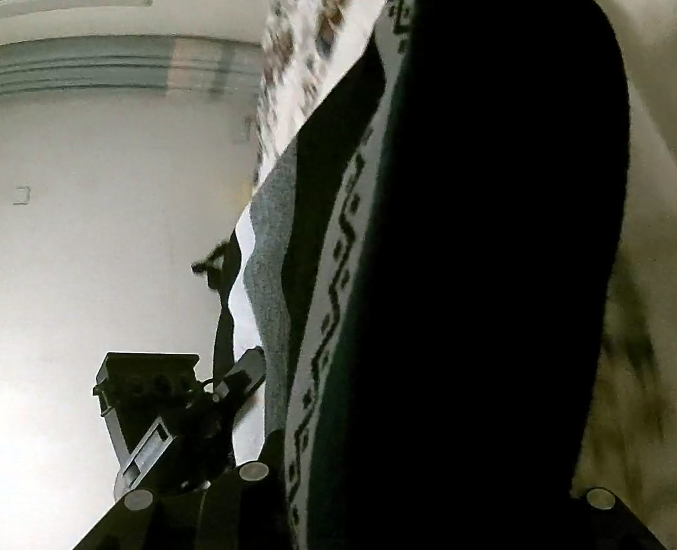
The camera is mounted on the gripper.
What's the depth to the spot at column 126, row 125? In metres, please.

It's about 1.627 metres away.

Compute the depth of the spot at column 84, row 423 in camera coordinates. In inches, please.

I'd estimate 50.5 inches.

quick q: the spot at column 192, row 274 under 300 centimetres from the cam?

yes

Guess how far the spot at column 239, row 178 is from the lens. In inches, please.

Somewhere near 72.7 inches.

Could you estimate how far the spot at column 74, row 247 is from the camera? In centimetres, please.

Its depth is about 143.7 centimetres.

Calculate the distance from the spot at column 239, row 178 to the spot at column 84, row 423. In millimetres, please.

Approximately 1363 millimetres.

